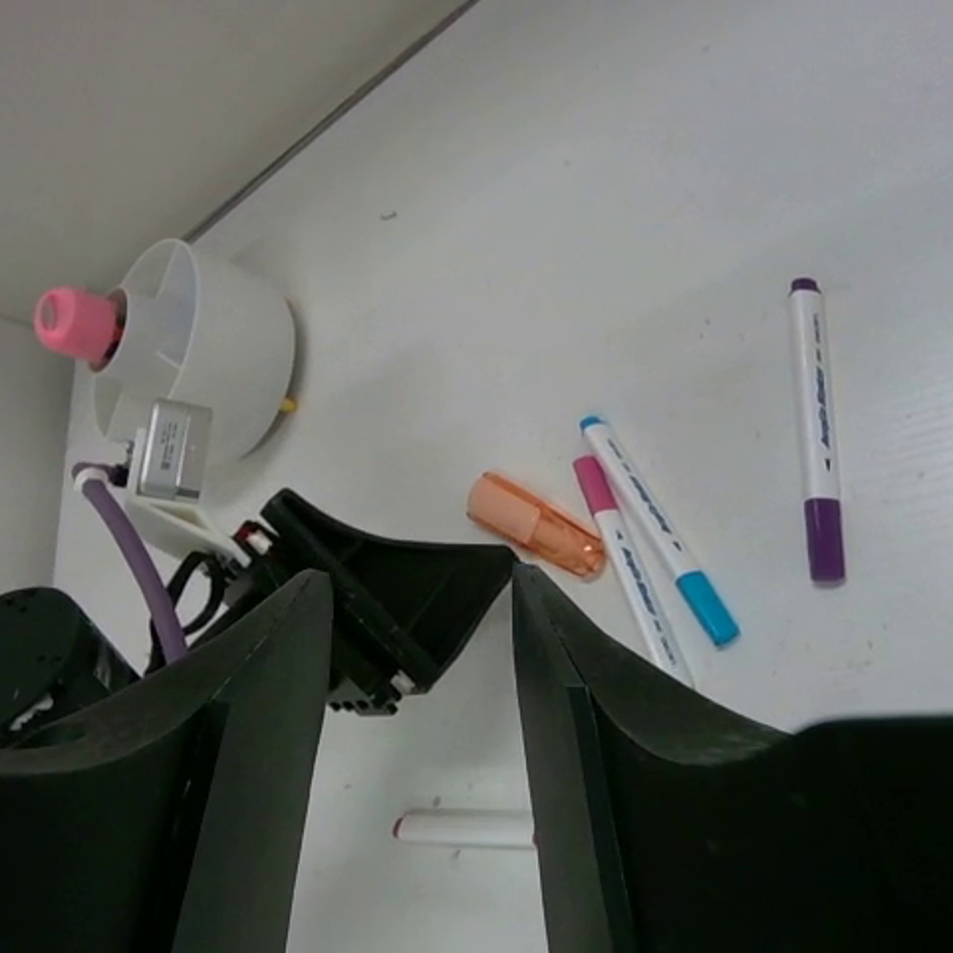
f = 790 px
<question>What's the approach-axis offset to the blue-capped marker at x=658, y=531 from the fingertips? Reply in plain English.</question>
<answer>About 12.4 cm along the axis.</answer>
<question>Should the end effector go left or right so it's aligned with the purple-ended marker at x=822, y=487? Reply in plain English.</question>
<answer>right</answer>
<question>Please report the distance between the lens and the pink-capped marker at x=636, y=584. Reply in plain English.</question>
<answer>Roughly 34.6 cm.</answer>
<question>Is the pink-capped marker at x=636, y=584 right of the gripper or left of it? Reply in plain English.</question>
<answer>Right!</answer>
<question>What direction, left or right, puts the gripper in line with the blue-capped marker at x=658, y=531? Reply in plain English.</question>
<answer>Right, judging by the image.</answer>
